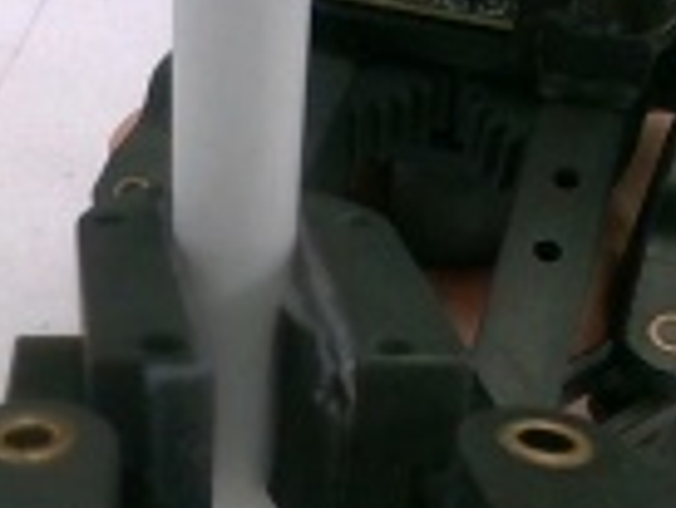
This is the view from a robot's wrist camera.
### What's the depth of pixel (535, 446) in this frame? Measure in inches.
3.0 inches

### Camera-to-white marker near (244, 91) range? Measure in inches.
3.2 inches

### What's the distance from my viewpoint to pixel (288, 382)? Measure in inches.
3.6 inches

